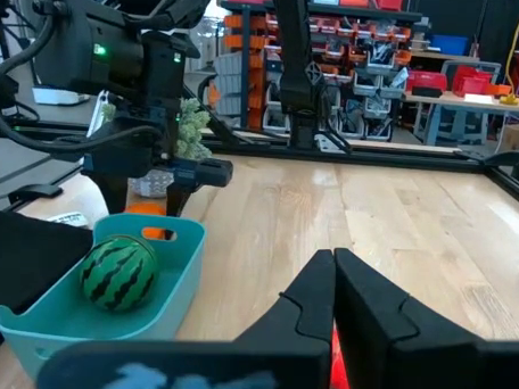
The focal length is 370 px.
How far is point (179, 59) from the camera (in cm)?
36.6
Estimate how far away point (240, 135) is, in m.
0.73
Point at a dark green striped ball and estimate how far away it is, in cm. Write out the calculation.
Pixel: (120, 273)
Opposite edges: (100, 307), (138, 237)
Apparent size = sqrt((138 - 100)**2 + (307 - 237)**2) = 80 px
True size ~ 6.0 cm
Depth = focal length * true size / apparent size = 370 * 6.0 / 80 = 27.8 cm
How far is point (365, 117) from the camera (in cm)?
215.9
